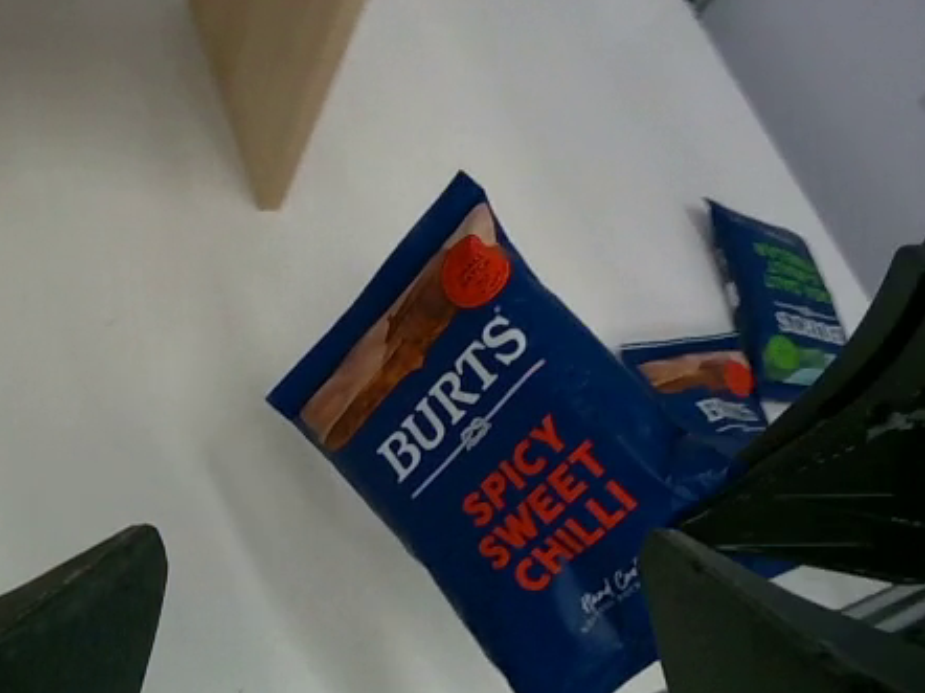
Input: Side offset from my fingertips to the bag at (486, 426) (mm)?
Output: 28 to the right
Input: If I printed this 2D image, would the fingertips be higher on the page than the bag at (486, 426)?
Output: no
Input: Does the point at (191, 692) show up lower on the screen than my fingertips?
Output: yes
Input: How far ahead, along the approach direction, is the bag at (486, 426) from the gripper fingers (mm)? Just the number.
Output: 126
